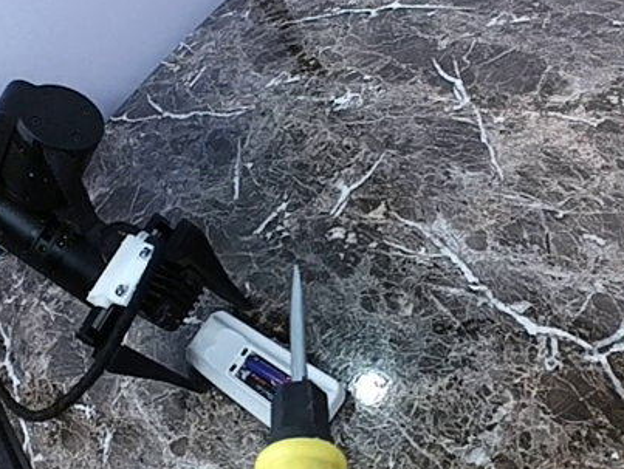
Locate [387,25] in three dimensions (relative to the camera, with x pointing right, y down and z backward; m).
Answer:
(0.084, -0.230, -0.552)

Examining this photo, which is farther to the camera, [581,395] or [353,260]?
[353,260]

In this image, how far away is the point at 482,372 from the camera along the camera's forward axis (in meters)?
0.299

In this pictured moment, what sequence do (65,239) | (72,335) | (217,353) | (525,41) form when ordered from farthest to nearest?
1. (72,335)
2. (525,41)
3. (217,353)
4. (65,239)

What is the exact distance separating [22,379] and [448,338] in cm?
43.3

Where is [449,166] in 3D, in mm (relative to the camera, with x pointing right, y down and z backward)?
(107, -53, -401)

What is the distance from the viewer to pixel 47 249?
319 millimetres

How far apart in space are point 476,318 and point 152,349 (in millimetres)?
265

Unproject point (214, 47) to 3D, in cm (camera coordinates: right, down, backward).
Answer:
(-13.7, -26.6, -71.4)

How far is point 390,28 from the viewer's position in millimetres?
548

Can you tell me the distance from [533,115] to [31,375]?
533mm

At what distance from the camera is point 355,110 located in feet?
1.608

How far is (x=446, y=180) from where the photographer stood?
394mm

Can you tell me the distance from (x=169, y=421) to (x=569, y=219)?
324 millimetres

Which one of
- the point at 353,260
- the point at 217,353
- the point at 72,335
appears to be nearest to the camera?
the point at 217,353

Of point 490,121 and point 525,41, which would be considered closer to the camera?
point 490,121

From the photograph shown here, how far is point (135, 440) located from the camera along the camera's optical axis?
380 millimetres

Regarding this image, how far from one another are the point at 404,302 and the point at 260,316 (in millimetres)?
113

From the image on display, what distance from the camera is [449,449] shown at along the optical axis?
280 millimetres

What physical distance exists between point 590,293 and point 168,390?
1.030 ft

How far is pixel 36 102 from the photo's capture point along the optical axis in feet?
0.912

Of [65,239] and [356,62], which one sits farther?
[356,62]

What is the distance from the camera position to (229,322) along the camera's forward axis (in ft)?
1.258
